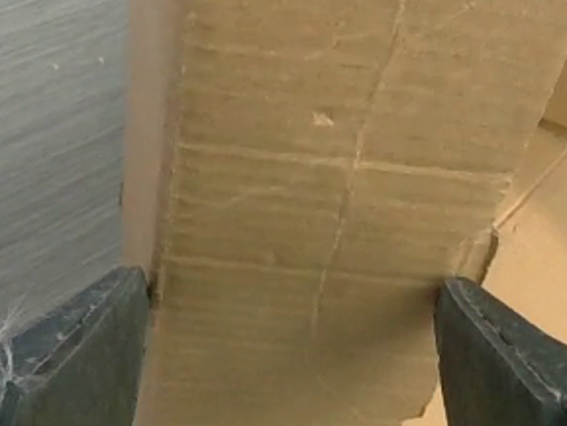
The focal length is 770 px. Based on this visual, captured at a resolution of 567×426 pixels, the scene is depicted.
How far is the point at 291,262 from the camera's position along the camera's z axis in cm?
14.1

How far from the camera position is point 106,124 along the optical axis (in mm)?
329

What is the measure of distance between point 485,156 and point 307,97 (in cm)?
3.2

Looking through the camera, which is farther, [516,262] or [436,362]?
[516,262]

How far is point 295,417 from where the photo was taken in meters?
0.17

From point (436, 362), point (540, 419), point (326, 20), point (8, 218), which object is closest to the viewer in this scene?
point (540, 419)

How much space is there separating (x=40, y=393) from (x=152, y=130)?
5.5 cm

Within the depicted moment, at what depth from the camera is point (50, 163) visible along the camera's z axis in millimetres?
309

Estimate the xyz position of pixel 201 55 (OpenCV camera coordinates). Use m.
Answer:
(-0.012, -0.024, 0.116)

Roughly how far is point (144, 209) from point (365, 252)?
0.04 m

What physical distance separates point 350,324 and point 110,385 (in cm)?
5.0

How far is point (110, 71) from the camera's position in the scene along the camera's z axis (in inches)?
13.60

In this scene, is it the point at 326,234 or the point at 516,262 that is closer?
the point at 326,234

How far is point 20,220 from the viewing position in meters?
0.29

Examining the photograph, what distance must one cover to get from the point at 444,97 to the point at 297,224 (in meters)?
0.03

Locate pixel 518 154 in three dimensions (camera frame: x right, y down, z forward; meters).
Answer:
(0.040, -0.010, 0.128)

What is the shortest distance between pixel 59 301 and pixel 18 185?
0.05 metres

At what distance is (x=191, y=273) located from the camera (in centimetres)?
14.2

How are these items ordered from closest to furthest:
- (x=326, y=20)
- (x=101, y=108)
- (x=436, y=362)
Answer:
(x=326, y=20) < (x=436, y=362) < (x=101, y=108)

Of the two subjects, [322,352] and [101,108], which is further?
[101,108]

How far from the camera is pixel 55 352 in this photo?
0.336 feet

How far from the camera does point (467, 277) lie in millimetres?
145

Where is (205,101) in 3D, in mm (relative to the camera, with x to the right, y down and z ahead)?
(-12, -18, 121)
